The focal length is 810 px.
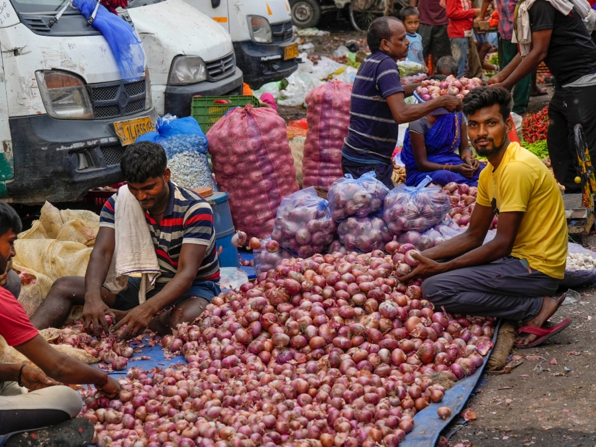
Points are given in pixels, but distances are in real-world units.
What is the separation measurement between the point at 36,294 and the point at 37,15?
2.32 m

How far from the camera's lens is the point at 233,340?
14.1 ft

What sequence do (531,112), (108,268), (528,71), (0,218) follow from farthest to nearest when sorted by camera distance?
1. (531,112)
2. (528,71)
3. (108,268)
4. (0,218)

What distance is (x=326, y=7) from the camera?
55.8 ft

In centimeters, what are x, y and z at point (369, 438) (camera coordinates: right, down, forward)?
(30, 89, 337)

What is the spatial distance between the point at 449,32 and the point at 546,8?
220 inches

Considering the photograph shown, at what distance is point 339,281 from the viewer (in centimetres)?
446

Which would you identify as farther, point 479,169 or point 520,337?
point 479,169

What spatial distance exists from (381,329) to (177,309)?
1208 mm

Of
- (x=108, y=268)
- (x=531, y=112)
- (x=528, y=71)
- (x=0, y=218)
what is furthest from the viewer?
(x=531, y=112)

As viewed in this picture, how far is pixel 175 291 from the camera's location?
14.5 feet

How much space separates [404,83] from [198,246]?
5.55 meters

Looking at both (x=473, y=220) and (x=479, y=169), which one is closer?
(x=473, y=220)

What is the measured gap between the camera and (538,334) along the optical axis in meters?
4.31

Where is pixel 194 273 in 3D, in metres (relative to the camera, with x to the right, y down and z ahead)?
(-0.57, 0.27, 4.50)

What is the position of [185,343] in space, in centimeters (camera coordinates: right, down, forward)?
(-61, 65, 444)

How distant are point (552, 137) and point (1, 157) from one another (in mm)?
4186

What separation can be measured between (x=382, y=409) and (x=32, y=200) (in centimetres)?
353

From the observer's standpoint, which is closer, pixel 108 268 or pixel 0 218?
pixel 0 218

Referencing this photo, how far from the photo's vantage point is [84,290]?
483 centimetres

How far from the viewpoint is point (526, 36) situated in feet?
19.9

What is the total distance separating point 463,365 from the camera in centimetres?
399

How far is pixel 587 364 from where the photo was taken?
4014 millimetres
